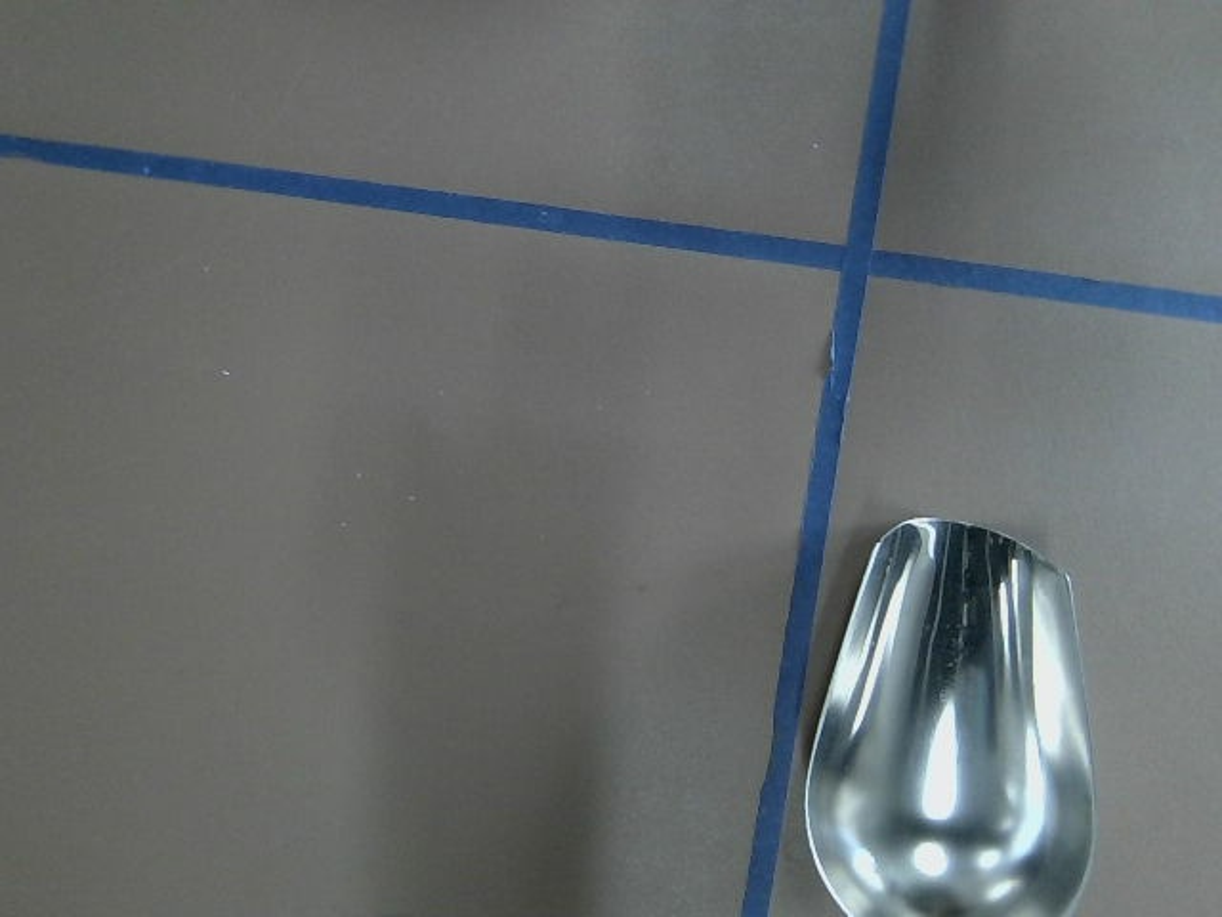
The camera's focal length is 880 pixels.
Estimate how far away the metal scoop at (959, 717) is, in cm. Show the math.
Actual size ≈ 9.4 cm
Opposite edges: (820, 717), (1087, 717)
Apparent size = 1087 - 820 = 267 px
Distance from the camera = focal length * actual size / apparent size = 880 * 9.4 / 267 = 31.0 cm
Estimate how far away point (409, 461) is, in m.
0.350
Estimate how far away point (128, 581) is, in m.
0.356
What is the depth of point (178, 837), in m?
0.355
